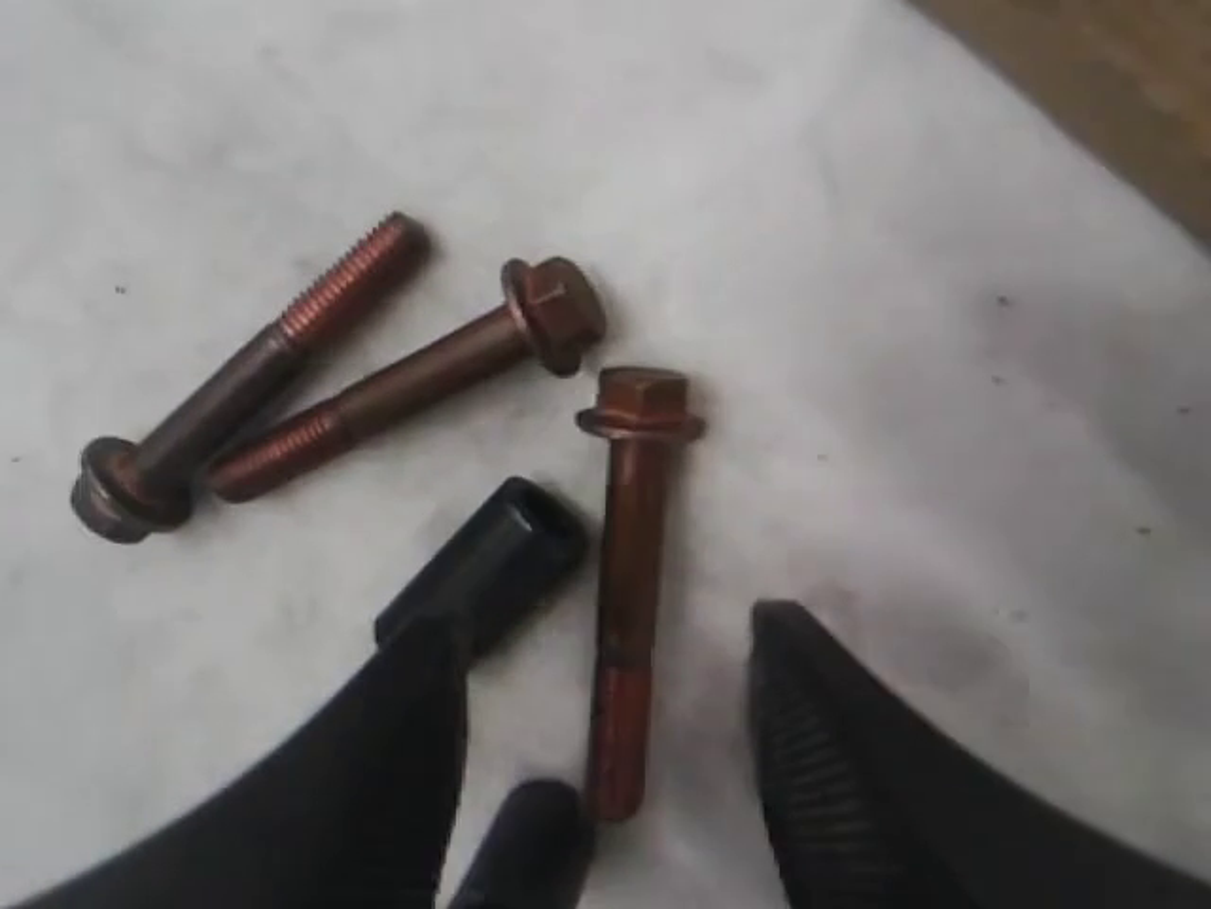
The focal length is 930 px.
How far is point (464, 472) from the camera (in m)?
0.165
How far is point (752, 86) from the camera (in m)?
0.154
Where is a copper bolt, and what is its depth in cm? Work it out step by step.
Position in the image: (133, 487)
Endpoints: (85, 522), (383, 295)
Size in the image = sqrt((383 - 85)^2 + (522 - 295)^2) = 375 px
Physical size ≈ 6.5 cm
Distance = focal length * physical size / size in the image = 930 * 6.5 / 375 = 16.1 cm
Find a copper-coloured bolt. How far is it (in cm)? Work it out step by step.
Position in the image: (640, 411)
Endpoints: (640, 367), (647, 740)
Size in the image = sqrt((647 - 640)^2 + (740 - 367)^2) = 373 px
Physical size ≈ 6.3 cm
Distance = focal length * physical size / size in the image = 930 * 6.3 / 373 = 15.7 cm
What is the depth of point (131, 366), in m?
0.176
